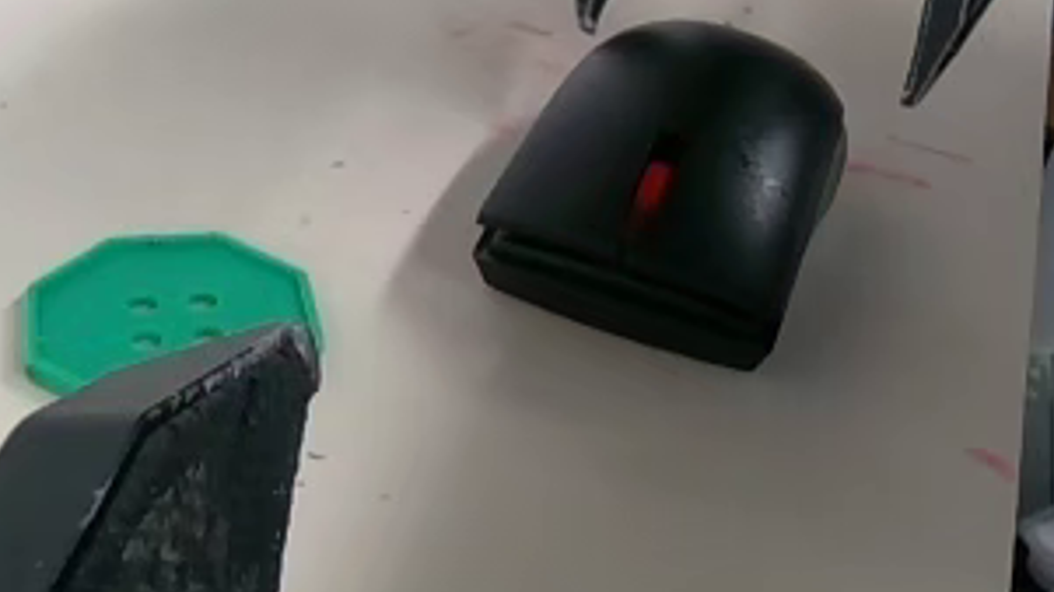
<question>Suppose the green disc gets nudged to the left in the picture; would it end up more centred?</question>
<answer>no</answer>
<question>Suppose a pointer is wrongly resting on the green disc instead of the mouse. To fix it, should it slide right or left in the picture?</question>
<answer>right</answer>
